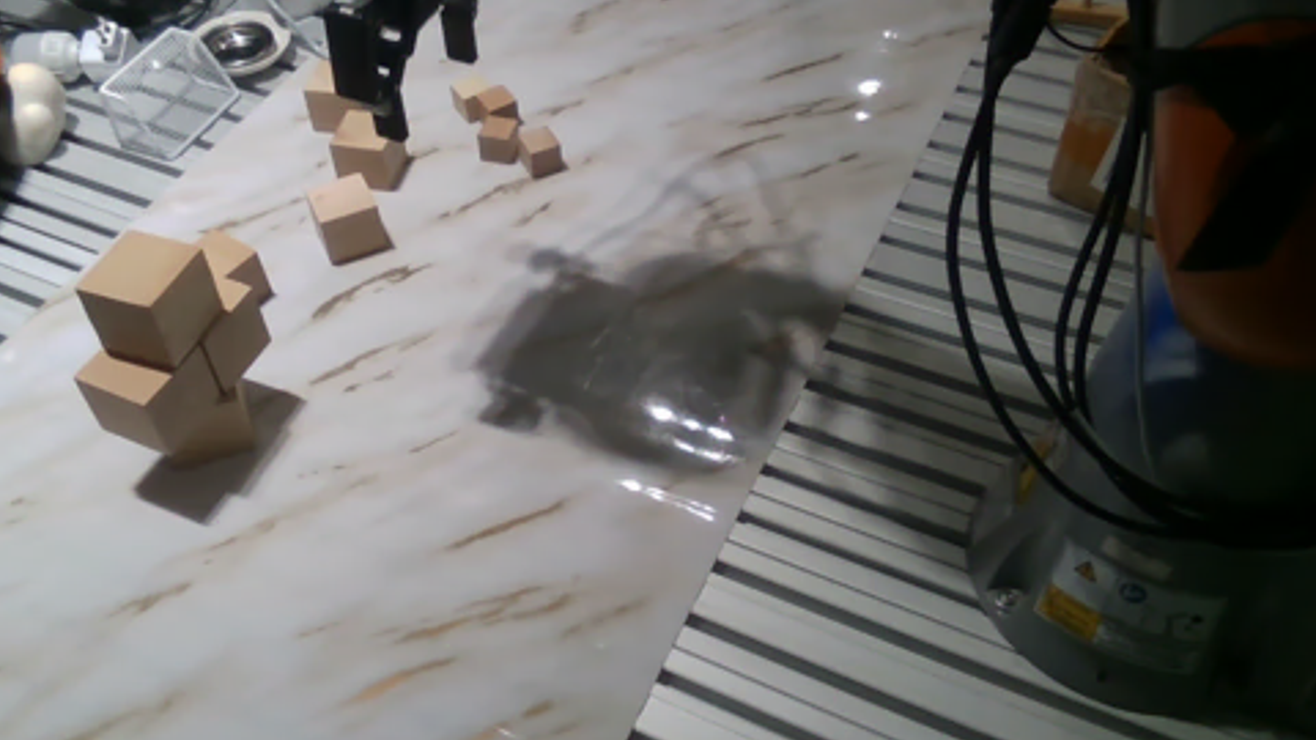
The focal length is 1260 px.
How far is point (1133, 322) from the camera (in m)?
0.689
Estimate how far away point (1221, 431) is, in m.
0.654
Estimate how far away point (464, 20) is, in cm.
83.7
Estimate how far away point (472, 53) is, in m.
0.855
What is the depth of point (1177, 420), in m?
0.663
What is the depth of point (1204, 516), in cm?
65.9
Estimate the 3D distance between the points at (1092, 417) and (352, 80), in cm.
47.0
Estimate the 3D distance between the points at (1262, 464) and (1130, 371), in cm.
7.9
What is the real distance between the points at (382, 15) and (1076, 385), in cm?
45.6
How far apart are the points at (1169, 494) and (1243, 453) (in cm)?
4.1
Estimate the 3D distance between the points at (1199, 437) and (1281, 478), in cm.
4.4
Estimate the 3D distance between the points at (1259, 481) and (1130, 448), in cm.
6.3
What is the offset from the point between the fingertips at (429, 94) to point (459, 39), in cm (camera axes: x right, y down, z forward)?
1.9, -4.0, 1.3
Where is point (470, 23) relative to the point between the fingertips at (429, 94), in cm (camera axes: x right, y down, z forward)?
2.7, -4.7, -0.1
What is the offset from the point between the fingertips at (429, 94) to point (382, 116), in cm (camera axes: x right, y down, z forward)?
-2.3, 2.4, -5.1
